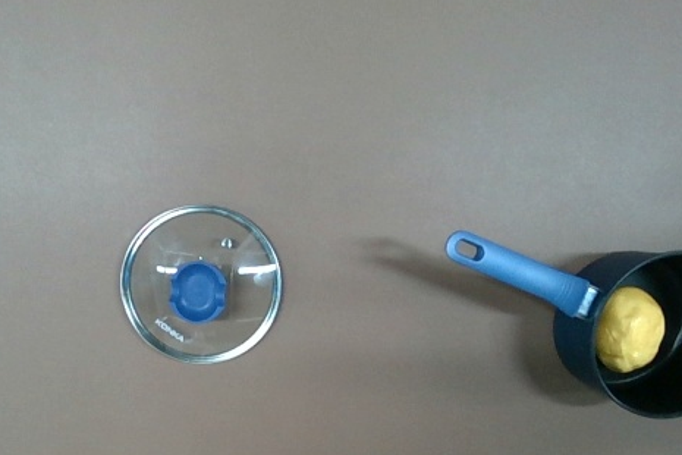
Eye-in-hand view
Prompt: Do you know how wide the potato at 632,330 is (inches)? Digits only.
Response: 2.7

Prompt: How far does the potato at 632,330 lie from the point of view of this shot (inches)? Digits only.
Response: 22.7

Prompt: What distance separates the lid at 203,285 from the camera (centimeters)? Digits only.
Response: 56.3

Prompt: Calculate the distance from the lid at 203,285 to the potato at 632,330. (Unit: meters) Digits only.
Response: 0.441

